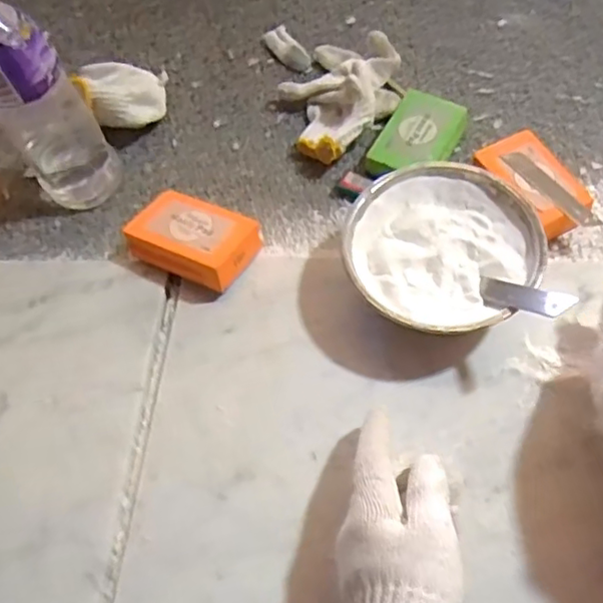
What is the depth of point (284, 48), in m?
0.650
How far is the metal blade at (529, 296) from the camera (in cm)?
45.0
